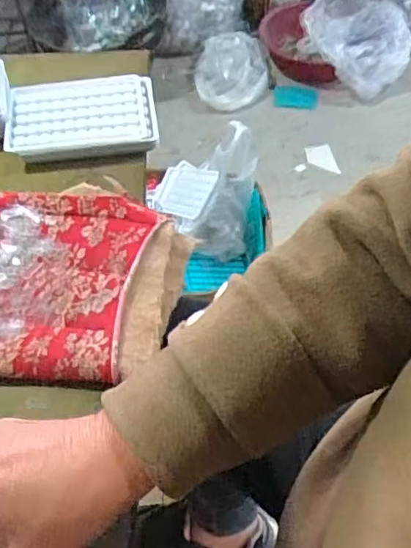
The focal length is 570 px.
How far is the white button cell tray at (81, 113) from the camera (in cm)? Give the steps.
Opposite edges: (5, 127), (155, 111)
True span ≈ 14.1 cm
Apparent span = √((155 - 5)² + (127 - 111)²) = 151 px
Depth = focal length · true span / apparent span = 570 · 14.1 / 151 = 53.2 cm
